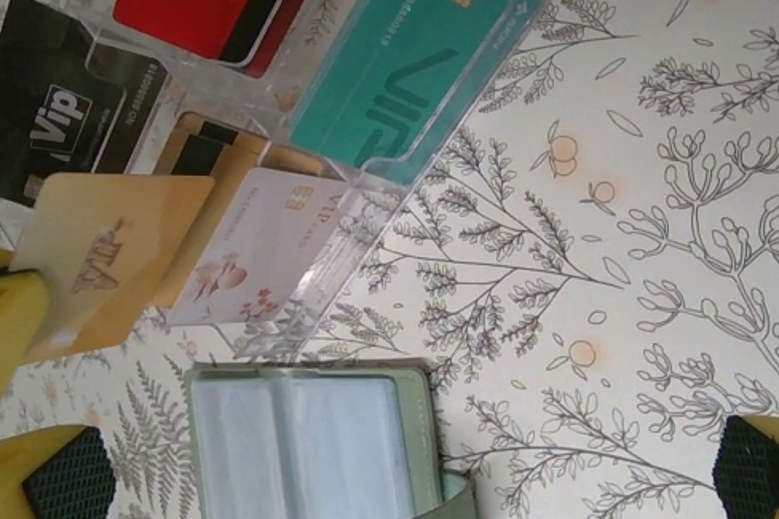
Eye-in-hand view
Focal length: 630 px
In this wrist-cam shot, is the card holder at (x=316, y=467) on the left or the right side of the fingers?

left

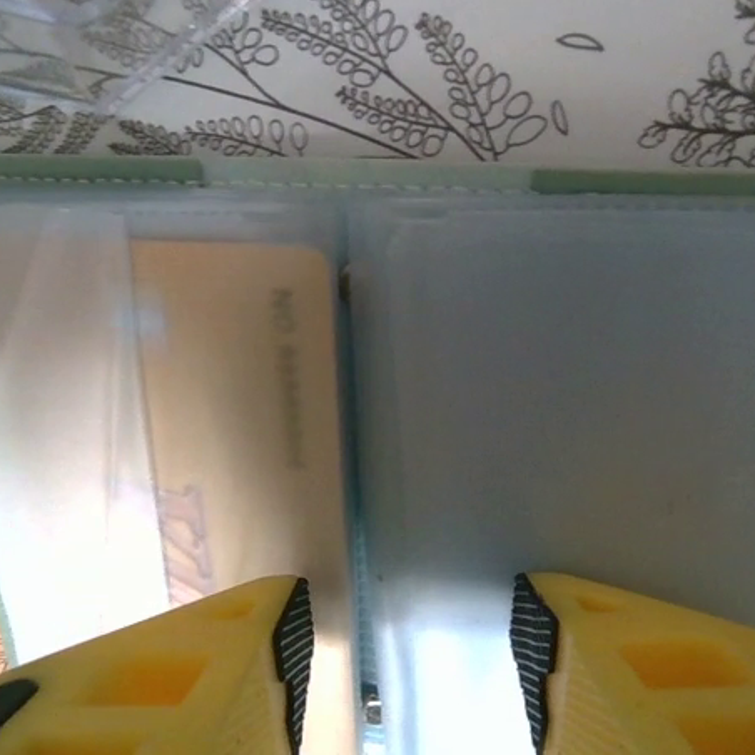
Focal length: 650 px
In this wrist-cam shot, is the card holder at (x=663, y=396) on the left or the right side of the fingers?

right

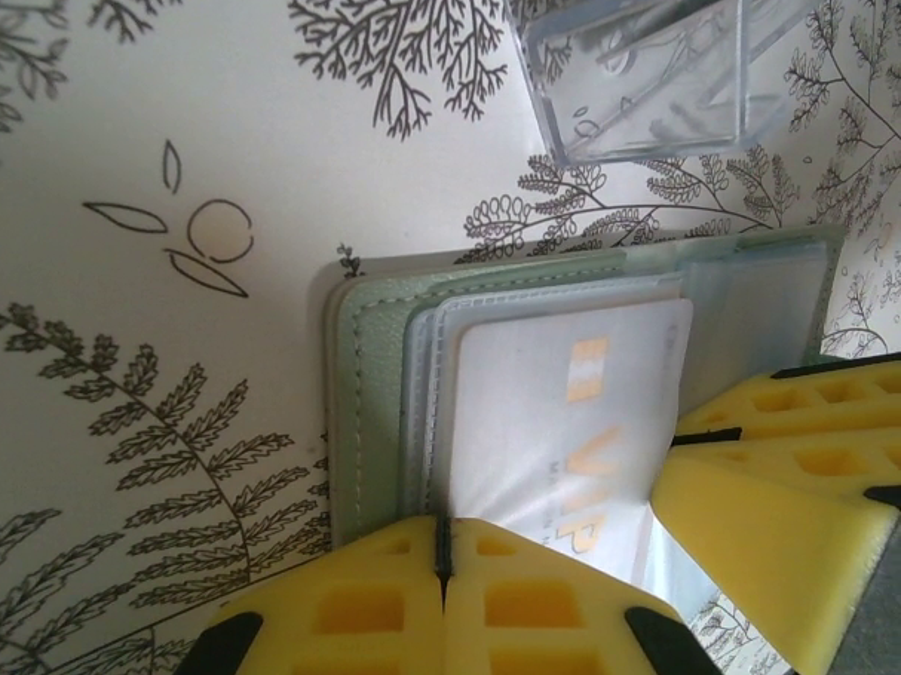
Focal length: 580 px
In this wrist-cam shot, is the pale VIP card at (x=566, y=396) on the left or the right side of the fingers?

right

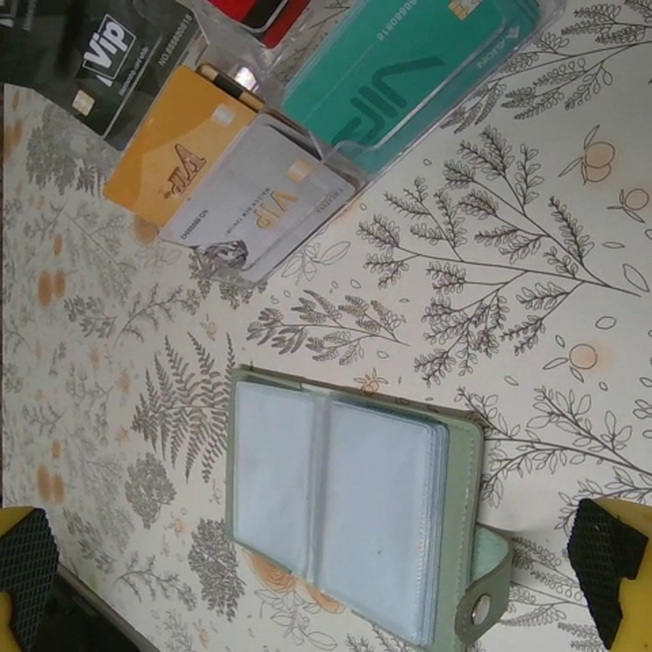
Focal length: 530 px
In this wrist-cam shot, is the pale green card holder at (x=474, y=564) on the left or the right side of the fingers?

right

